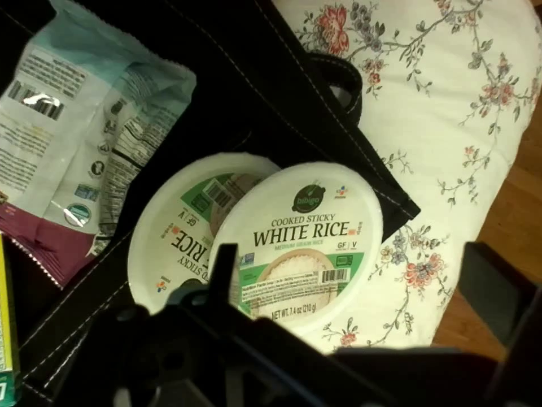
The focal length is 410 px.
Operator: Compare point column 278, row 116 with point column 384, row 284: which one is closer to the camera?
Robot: Point column 278, row 116.
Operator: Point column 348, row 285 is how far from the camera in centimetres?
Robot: 30.9cm.
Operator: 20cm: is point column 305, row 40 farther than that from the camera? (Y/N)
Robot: Y.
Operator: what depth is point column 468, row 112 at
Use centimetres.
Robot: 35.7cm.
